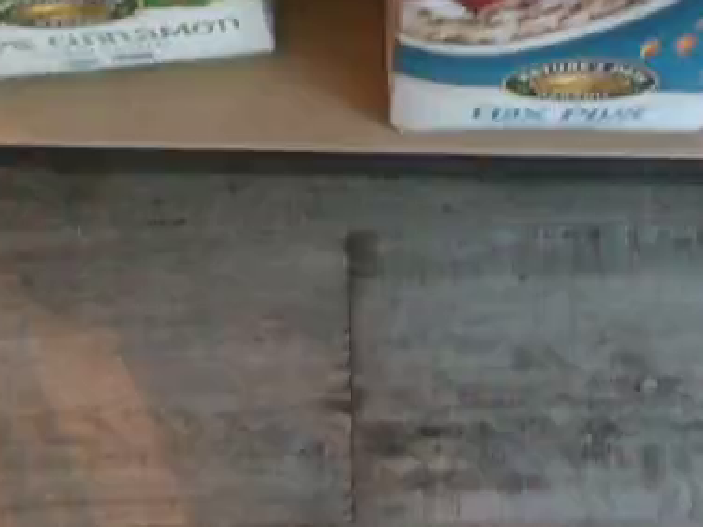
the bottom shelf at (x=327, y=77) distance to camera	0.445 m
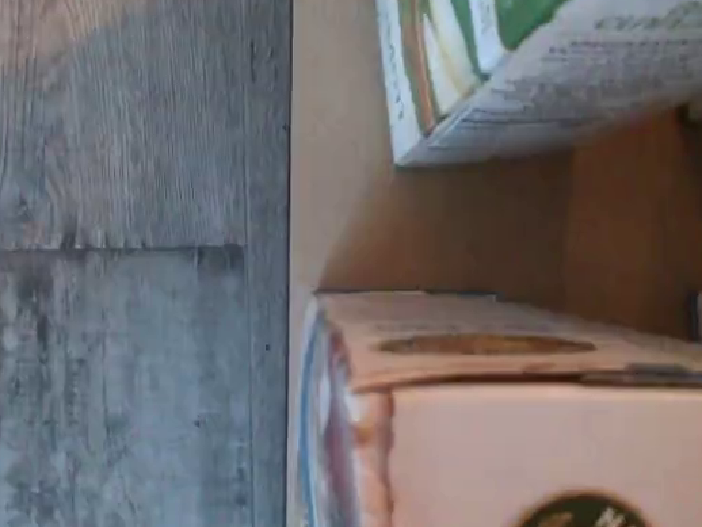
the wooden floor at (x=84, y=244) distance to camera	0.370 m
